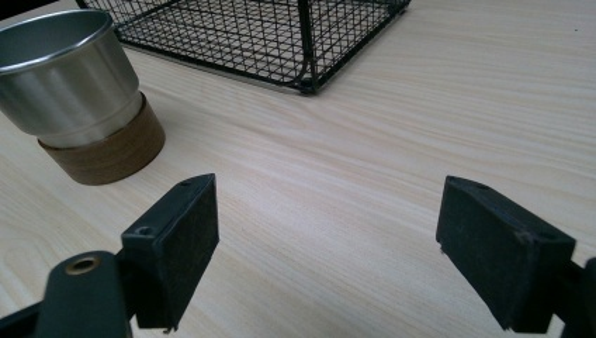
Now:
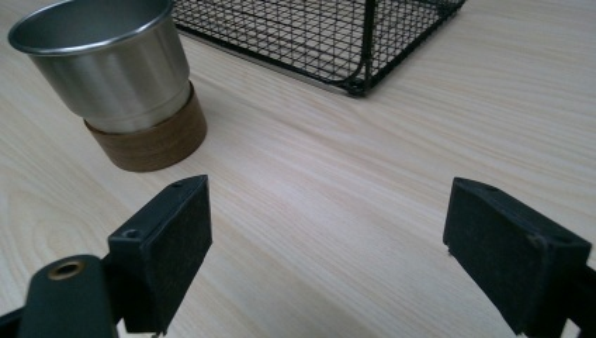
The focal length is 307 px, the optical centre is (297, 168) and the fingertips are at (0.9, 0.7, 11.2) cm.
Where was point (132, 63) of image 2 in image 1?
[75, 77]
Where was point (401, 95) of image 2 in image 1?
[350, 89]
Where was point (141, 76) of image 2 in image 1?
[86, 89]
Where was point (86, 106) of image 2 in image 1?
[35, 123]
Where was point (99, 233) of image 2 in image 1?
[56, 246]
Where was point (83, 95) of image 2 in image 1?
[30, 112]
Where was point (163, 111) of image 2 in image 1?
[115, 122]
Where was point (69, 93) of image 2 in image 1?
[16, 112]
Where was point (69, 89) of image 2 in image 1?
[15, 107]
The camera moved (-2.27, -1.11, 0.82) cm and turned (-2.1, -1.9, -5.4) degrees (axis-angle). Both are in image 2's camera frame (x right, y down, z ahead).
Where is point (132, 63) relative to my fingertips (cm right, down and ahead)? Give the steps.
In image 1: (75, 77)
Lens distortion: small
With the camera's turn undone = (75, 77) rotated by (2.1, 1.9, 5.4) degrees = (97, 47)
Parallax in x = 97 - 132 = -35 px
Pixels from centre = 97 - 297 = -200 px
Depth = (focal length · move right - pixels from centre · move ahead) / parallax = (307 · (-2.27) - (-200) · 0.82) / (-35) = (-696.89 - (-164)) / (-35) = -532.89 / (-35) = 15.2 cm
Right of the camera = (x - centre x) · depth / focal length = (132 - 297) · 15.2 / 307 = -8.2 cm
Down from the camera = (y - centre y) · depth / focal length = (63 - 168) · 15.2 / 307 = -5.2 cm
Offset = (right, down, depth) - fingertips = (-8.2, -5.2, 15.2) - (0.9, 0.7, 11.2) = (-9.1, -5.9, 4.0) cm
If I closed now, would that point be between the fingertips? no
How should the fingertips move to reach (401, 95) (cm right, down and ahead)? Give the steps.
In image 1: (350, 89)
Lens distortion: small
With the camera's turn undone = (350, 89) rotated by (2.1, 1.9, 5.4) degrees = (369, 82)
Parallax in x = 369 - 401 = -32 px
Pixels from centre = 369 - 297 = 72 px
Depth = (focal length · move right - pixels from centre · move ahead) / parallax = (307 · (-2.27) - 72 · 0.82) / (-32) = (-696.89 - 59.04) / (-32) = -755.93 / (-32) = 23.6 cm
Right of the camera = (x - centre x) · depth / focal length = (401 - 297) · 23.6 / 307 = 8.0 cm
Down from the camera = (y - centre y) · depth / focal length = (95 - 168) · 23.6 / 307 = -5.6 cm
Offset = (right, down, depth) - fingertips = (8.0, -5.6, 23.6) - (0.9, 0.7, 11.2) = (7.1, -6.3, 12.4) cm
If I closed now, would that point be between the fingertips? no
